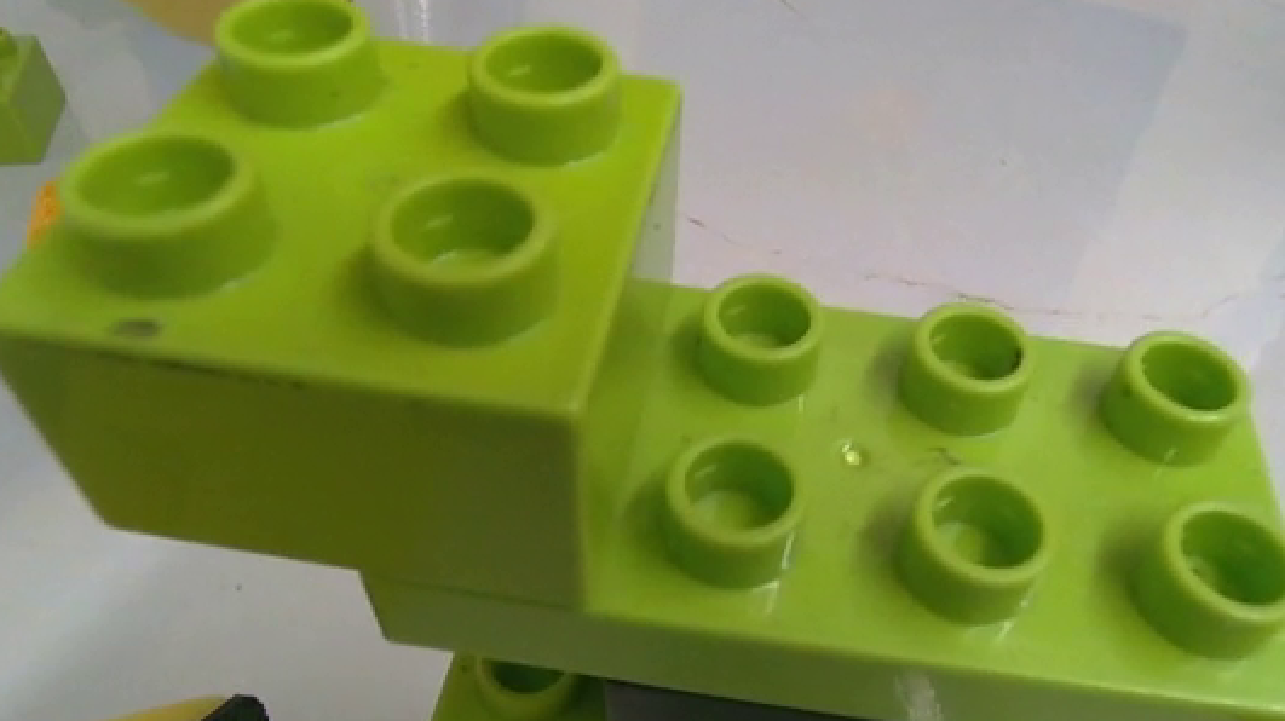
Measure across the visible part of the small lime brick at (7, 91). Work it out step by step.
Actual size ≈ 3.5 cm
Edge pixels: (7, 30), (7, 165)
Apparent size = 165 - 30 = 135 px
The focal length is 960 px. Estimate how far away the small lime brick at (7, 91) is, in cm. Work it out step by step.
Distance from the camera = focal length × actual size / apparent size = 960 × 3.5 / 135 = 24.9 cm
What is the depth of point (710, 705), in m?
0.070
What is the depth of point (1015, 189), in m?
0.274
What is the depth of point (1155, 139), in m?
0.299
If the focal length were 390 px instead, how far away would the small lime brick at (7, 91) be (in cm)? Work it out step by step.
Distance from the camera = focal length × actual size / apparent size = 390 × 3.5 / 135 = 10.1 cm
